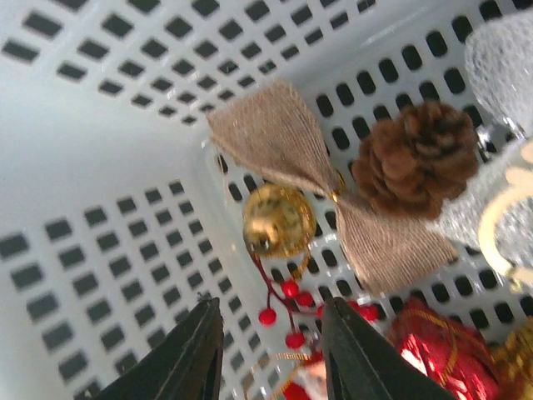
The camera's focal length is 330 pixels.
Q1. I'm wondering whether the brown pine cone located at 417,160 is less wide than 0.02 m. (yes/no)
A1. no

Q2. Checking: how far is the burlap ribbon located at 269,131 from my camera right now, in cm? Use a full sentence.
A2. Along the camera's viewing axis, the burlap ribbon located at 269,131 is 13.8 cm out.

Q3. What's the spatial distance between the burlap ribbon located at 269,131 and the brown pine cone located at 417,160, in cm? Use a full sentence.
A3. The real-world distance between the burlap ribbon located at 269,131 and the brown pine cone located at 417,160 is approximately 6.1 cm.

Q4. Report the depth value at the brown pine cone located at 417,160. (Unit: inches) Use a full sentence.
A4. From the viewpoint of this photo, the brown pine cone located at 417,160 is 3.9 in away.

